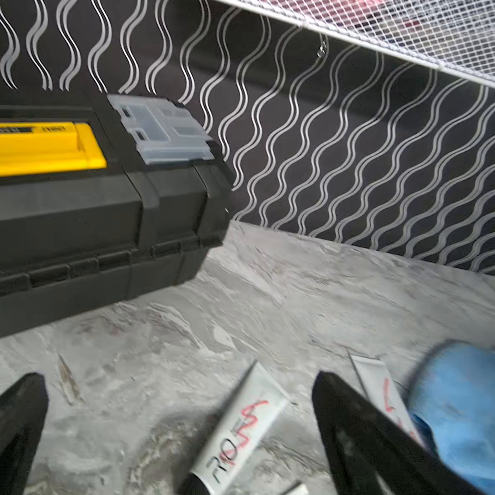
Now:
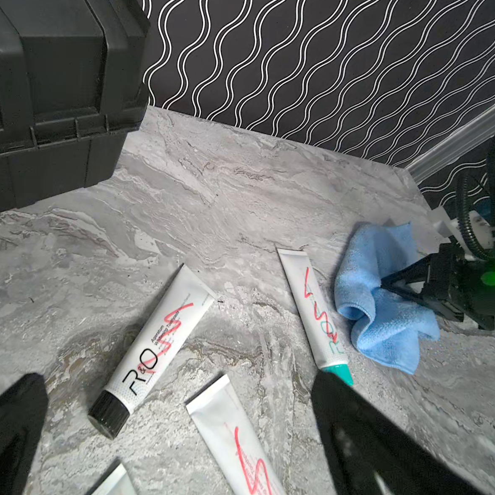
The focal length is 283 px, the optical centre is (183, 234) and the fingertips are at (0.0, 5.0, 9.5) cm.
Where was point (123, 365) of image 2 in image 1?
[206, 451]
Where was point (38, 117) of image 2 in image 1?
[157, 240]
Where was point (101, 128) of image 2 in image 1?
[196, 245]
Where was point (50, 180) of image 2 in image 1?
[153, 281]
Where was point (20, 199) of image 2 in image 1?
[130, 294]
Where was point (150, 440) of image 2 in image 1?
out of view
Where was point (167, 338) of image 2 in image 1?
[244, 431]
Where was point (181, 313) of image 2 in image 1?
[256, 409]
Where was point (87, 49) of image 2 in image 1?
[194, 198]
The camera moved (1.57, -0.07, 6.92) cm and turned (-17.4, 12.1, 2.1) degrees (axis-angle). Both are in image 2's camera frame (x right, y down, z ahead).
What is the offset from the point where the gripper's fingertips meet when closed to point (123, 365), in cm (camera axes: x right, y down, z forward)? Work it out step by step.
Same point in image 1: (206, 451)
Lens distortion: small
Without the rotation = (206, 451) rotated by (17.4, -12.1, -2.1) degrees = (152, 338)
Parallax in x = 152 - 123 = 29 px
Pixels from centre = 152 - 183 = -31 px
Depth = (focal length × move right - pixels from centre × move ahead) / parallax = (283 × 1.57 - (-31) × 6.92) / 29 = (444.31 - (-214.52)) / 29 = 658.83 / 29 = 22.7 cm
Right of the camera ≈ -4.9 cm
Down from the camera ≈ 9.9 cm
From the fingertips = (right, down, depth) - fingertips = (-4.9, 9.9, 22.7) - (0.0, 5.0, 9.5) = (-4.9, 4.9, 13.2) cm
Between the fingers? no
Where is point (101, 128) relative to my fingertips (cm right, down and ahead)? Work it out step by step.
Same point in image 1: (196, 245)
Lens distortion: small
Without the rotation = (196, 245) rotated by (17.4, -12.1, -2.1) degrees = (133, 157)
Parallax in x = 133 - 101 = 32 px
Pixels from centre = 133 - 183 = -50 px
Depth = (focal length × move right - pixels from centre × move ahead) / parallax = (283 × 1.57 - (-50) × 6.92) / 32 = (444.31 - (-346)) / 32 = 790.31 / 32 = 24.7 cm
Right of the camera ≈ -7.2 cm
Down from the camera ≈ -8.7 cm
From the fingertips = (right, down, depth) - fingertips = (-7.2, -8.7, 24.7) - (0.0, 5.0, 9.5) = (-7.2, -13.7, 15.2) cm
Between the fingers? no
